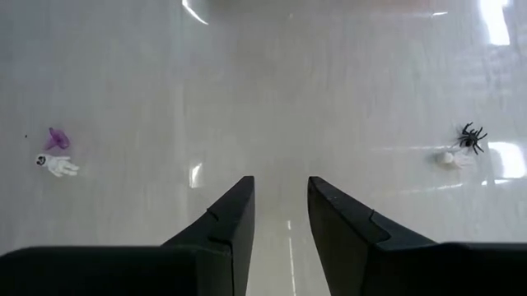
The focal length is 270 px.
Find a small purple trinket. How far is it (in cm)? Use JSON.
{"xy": [59, 140], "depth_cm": 25.1}
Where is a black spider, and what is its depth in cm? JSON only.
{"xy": [469, 138], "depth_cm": 29.0}
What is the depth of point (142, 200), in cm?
25.2
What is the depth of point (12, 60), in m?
0.258
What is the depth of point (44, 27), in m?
0.264
